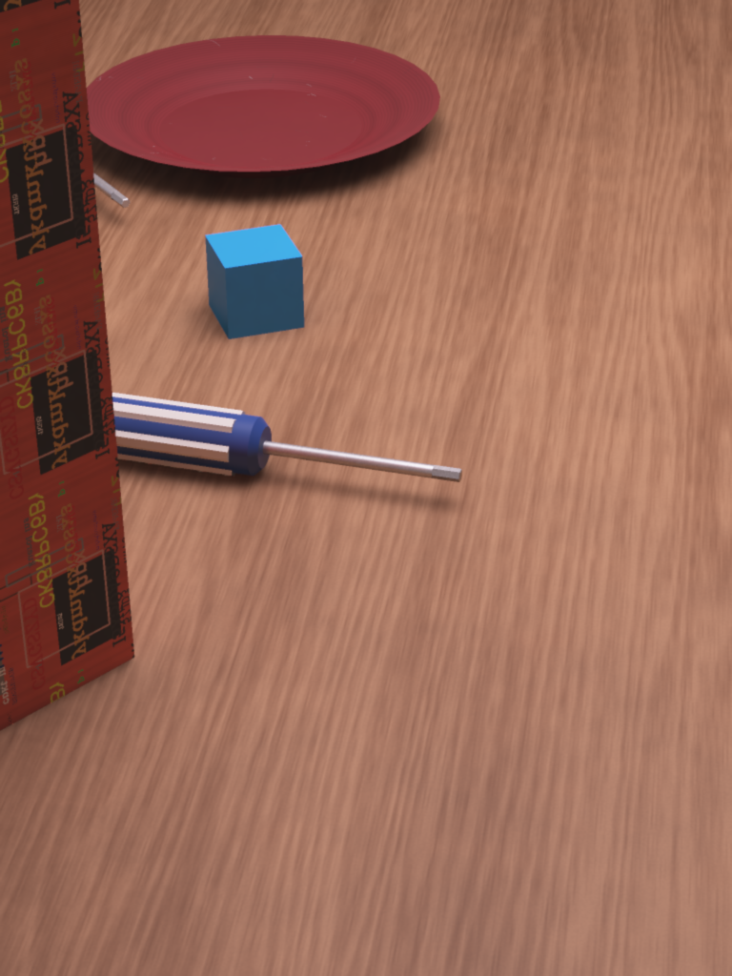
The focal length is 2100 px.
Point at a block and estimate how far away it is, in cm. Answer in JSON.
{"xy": [254, 281], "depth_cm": 83.7}
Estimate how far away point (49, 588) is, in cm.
62.7
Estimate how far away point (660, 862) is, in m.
0.585
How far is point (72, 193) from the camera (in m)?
0.575
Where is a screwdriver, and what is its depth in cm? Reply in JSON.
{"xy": [227, 441], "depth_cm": 74.5}
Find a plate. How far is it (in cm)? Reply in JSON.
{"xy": [260, 104], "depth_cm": 104.8}
